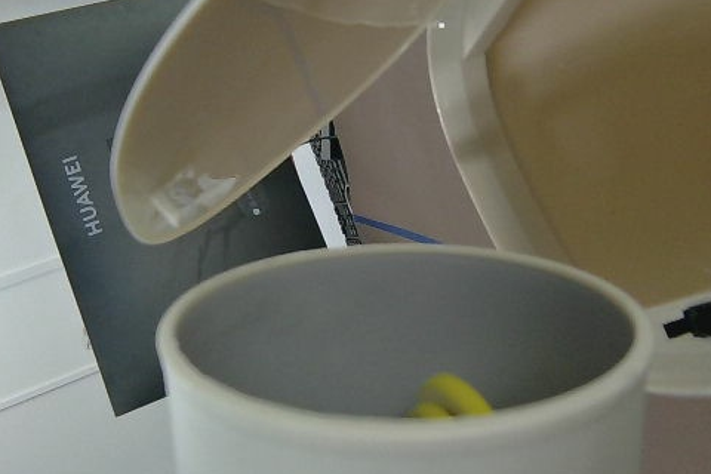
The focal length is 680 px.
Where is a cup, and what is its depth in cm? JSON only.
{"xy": [298, 357], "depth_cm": 15.0}
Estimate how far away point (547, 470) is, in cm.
8.6
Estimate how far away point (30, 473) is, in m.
2.584
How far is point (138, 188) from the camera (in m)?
0.130
